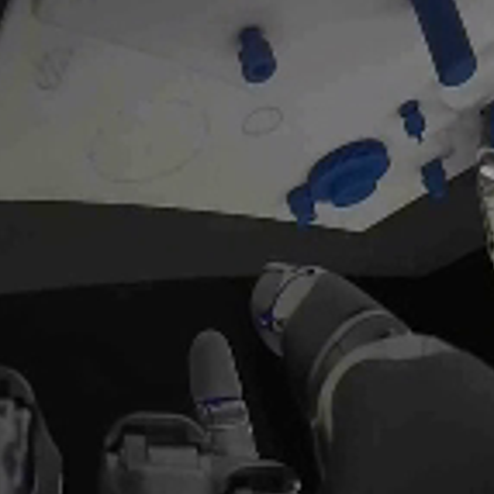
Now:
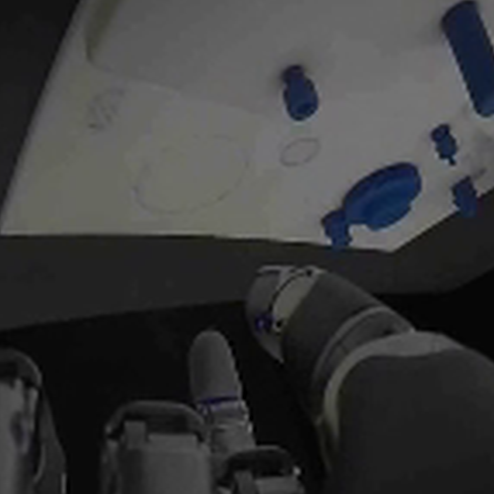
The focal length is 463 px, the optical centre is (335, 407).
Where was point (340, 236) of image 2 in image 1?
[305, 213]
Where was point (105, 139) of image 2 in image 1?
[57, 102]
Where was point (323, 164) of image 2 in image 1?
[285, 135]
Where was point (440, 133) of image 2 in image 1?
[408, 108]
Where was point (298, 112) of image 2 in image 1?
[253, 74]
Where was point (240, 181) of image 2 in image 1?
[199, 150]
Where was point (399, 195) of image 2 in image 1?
[365, 172]
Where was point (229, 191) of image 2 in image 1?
[188, 161]
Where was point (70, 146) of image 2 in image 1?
[21, 108]
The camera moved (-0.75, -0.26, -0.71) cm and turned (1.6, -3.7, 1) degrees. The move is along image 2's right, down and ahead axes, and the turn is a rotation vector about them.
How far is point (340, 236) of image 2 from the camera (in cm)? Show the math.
In image 1: (305, 213)
Lens distortion: too large to triangulate
Estimated depth ≈ 34.3 cm
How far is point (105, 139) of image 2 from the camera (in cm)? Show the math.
In image 1: (57, 102)
Lens distortion: too large to triangulate
Estimated depth ≈ 17.2 cm
